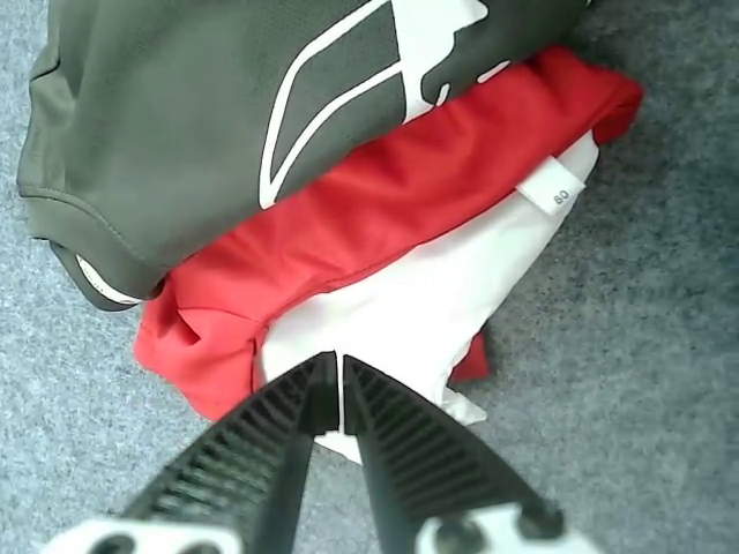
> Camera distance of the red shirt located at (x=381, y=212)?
The red shirt located at (x=381, y=212) appears at a camera distance of 0.176 m.
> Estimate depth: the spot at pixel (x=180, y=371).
The camera is separated from the spot at pixel (x=180, y=371) by 0.210 m.
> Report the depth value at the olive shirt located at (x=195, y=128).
In this image, the depth of the olive shirt located at (x=195, y=128) is roughly 0.166 m.
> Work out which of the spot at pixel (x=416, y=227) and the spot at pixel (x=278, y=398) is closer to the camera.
Of the spot at pixel (x=416, y=227) and the spot at pixel (x=278, y=398), the lower depth value goes to the spot at pixel (x=278, y=398).
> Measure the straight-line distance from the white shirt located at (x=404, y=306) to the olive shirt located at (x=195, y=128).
The estimated distance from the olive shirt located at (x=195, y=128) to the white shirt located at (x=404, y=306) is 0.092 m.
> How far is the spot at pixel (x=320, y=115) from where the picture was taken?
Relative to the camera, the spot at pixel (x=320, y=115) sits at a depth of 0.158 m.
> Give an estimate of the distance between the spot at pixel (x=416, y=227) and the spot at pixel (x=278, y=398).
The estimated distance from the spot at pixel (x=278, y=398) to the spot at pixel (x=416, y=227) is 0.086 m.
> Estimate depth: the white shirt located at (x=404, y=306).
In this image, the depth of the white shirt located at (x=404, y=306) is roughly 0.190 m.
